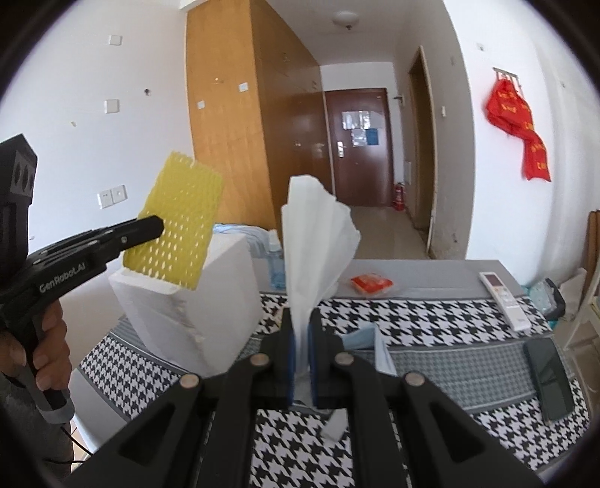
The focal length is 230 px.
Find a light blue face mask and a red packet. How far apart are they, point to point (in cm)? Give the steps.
Light blue face mask: pixel (360, 334), depth ≈ 29.8 cm
Red packet: pixel (371, 283), depth ≈ 42.5 cm
Difference in the image plane ≈ 7.7 cm
Depth difference = 42.5 - 29.8 = 12.7 cm
Distance = √(difference in the image plane² + depth difference²) = √(7.7² + 12.7²) = 14.9 cm
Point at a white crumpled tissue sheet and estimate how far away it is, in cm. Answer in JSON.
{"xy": [315, 244], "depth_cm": 12.5}
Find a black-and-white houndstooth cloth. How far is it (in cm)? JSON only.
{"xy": [431, 319], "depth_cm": 34.0}
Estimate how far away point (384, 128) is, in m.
3.102
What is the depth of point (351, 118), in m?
3.170
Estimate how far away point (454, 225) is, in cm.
135.8
